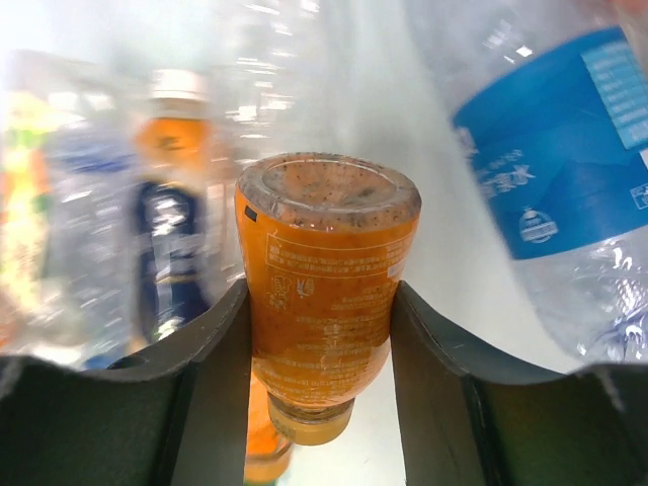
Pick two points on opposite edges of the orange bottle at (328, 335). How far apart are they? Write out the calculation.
Actual span: about 11.4 cm
Endpoints: (328, 155), (328, 440)
Span in pixels = 440 - 155 = 285 px
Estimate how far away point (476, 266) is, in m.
0.202
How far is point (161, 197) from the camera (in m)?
0.219
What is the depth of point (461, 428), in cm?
6.8
